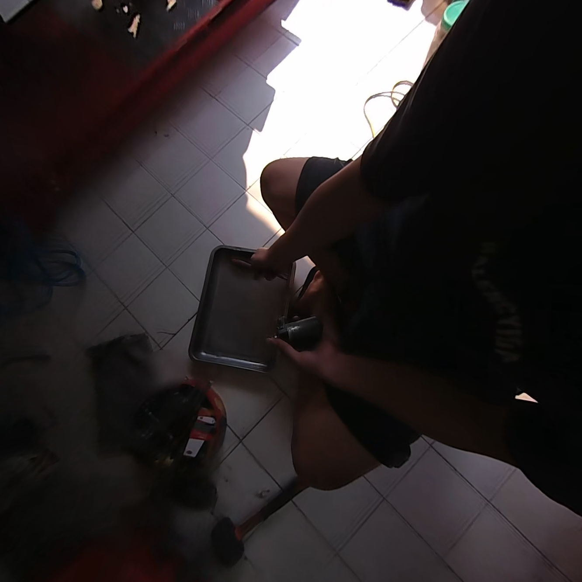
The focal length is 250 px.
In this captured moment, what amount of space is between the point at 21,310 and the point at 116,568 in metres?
0.824

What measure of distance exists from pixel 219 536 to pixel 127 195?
1.143m

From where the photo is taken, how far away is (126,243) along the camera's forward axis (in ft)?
3.019

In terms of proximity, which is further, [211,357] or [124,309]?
[124,309]

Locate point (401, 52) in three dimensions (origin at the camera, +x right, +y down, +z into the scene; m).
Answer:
(0.465, -1.004, 1.056)

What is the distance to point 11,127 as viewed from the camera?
33.71 inches

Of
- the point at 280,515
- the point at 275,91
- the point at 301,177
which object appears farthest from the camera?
the point at 275,91

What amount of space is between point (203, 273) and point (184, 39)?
88.9cm

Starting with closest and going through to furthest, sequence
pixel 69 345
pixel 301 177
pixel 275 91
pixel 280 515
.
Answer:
1. pixel 301 177
2. pixel 280 515
3. pixel 69 345
4. pixel 275 91

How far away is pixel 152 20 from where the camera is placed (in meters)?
0.894

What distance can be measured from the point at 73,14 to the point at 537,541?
88.56 inches

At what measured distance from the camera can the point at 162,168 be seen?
0.942 meters

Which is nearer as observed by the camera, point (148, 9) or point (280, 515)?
point (280, 515)

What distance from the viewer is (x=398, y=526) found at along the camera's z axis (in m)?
0.732

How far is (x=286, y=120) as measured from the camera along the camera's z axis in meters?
1.082

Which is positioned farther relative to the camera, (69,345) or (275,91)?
(275,91)

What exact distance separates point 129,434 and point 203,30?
1.403 metres

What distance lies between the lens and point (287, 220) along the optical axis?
616mm

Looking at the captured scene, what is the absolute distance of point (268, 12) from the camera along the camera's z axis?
3.469 ft

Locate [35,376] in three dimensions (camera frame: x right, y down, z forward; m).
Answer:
(-0.917, 0.308, 0.901)

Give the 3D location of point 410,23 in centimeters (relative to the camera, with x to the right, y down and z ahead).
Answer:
(48.0, -108.0, 101.2)

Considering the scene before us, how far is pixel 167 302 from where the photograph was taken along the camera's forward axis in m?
0.885

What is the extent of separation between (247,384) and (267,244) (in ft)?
1.560
